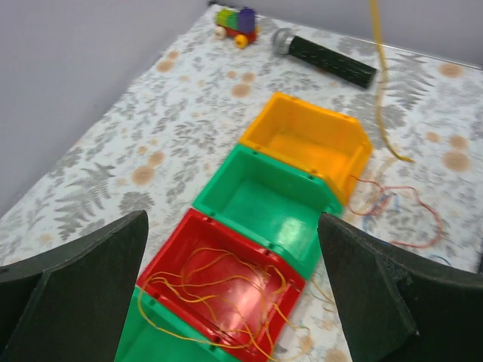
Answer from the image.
(1) Lateral shift needed to align the end effector with the red bin at pixel x=164, y=253?
Solution: The left/right displacement of the red bin at pixel x=164, y=253 relative to the tool tip is 0.089 m left.
